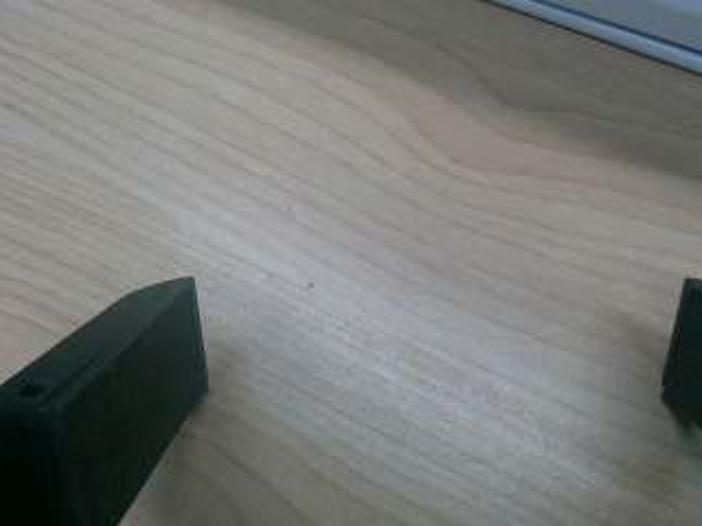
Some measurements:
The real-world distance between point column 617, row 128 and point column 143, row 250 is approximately 124 millimeters.
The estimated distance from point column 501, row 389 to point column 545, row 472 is 17 millimeters.
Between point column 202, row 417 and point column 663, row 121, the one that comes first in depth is point column 202, row 417.
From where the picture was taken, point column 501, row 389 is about 94 millimeters away.
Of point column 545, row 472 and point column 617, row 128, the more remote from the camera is point column 617, row 128.
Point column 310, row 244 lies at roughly 113 millimeters from the camera.
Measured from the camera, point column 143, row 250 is 116 millimeters away.
